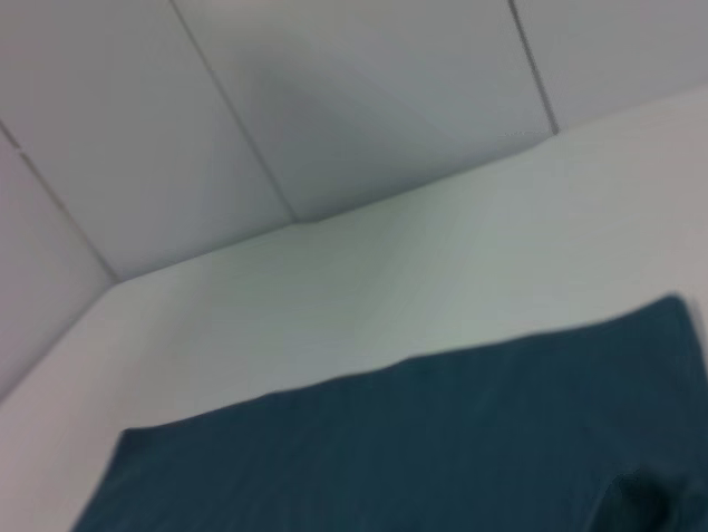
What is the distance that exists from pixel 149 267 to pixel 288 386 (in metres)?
0.592

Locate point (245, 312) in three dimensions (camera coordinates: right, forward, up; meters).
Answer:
(-0.130, 0.812, -0.056)

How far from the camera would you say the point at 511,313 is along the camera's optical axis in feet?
1.807

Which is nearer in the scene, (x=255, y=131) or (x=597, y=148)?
(x=597, y=148)

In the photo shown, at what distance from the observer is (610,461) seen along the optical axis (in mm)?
383

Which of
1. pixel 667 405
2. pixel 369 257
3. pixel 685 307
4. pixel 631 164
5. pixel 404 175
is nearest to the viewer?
pixel 667 405

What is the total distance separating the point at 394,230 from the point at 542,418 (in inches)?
15.98

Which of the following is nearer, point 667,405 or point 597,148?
point 667,405

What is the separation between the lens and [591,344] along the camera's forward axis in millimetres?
471

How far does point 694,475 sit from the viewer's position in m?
0.350

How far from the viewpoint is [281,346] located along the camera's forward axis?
69.6cm

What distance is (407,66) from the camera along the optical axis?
80.9cm

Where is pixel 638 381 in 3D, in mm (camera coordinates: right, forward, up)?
(177, 422, -72)

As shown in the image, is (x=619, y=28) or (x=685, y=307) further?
(x=619, y=28)

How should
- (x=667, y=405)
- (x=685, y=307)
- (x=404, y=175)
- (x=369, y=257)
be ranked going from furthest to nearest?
1. (x=404, y=175)
2. (x=369, y=257)
3. (x=685, y=307)
4. (x=667, y=405)

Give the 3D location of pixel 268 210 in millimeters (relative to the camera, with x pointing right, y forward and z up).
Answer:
(-126, 994, 82)

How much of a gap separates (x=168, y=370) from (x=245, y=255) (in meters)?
0.248

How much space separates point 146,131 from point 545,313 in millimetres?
673

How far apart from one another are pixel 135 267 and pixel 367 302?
0.596 metres

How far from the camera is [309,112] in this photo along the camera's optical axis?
0.882 metres

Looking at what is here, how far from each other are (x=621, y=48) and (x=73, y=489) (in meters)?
0.724

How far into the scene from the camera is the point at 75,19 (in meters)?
0.905

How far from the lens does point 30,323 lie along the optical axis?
3.363 feet
